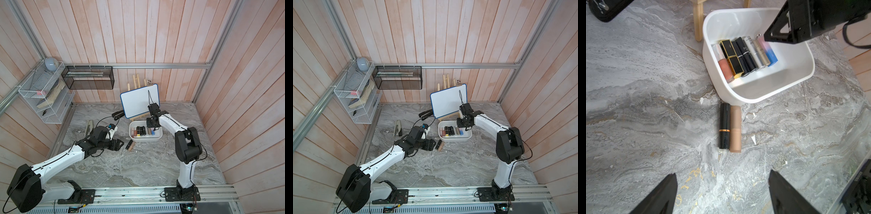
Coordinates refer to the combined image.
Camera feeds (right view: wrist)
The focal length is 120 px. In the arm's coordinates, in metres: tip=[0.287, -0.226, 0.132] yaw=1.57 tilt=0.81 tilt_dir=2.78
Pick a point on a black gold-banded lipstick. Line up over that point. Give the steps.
Black gold-banded lipstick: at (724, 126)
Where the gripper would land: (698, 160)
Gap right in the image ≈ 0.039 m
Gap up in the image ≈ 0.054 m
Image right, in the arm's axes = (cos(yaw), sin(yaw)) = (cos(1.57), sin(1.57)) = (0.001, 1.000)
Image up, in the arm's axes = (-sin(yaw), cos(yaw)) = (-1.000, 0.001)
Move = gap right * image right + gap up * image up = 0.039 * (0.001, 1.000) + 0.054 * (-1.000, 0.001) = (-0.054, 0.039) m
New position = tip + move = (0.287, -0.226) + (-0.054, 0.039) = (0.233, -0.187) m
Length of the move = sqrt((-0.054)^2 + 0.039^2) = 0.067 m
Lined up already (within 0.02 m)? 0.067 >= 0.02, so no
